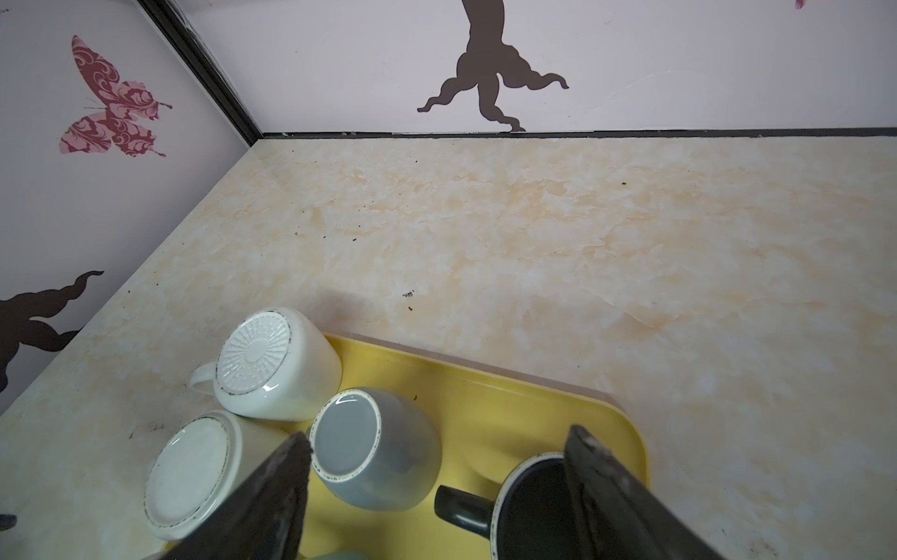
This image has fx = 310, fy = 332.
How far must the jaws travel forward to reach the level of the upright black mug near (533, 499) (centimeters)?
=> 3.7cm
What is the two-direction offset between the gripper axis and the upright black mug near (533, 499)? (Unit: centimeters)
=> right by 5.1cm and down by 9.1cm
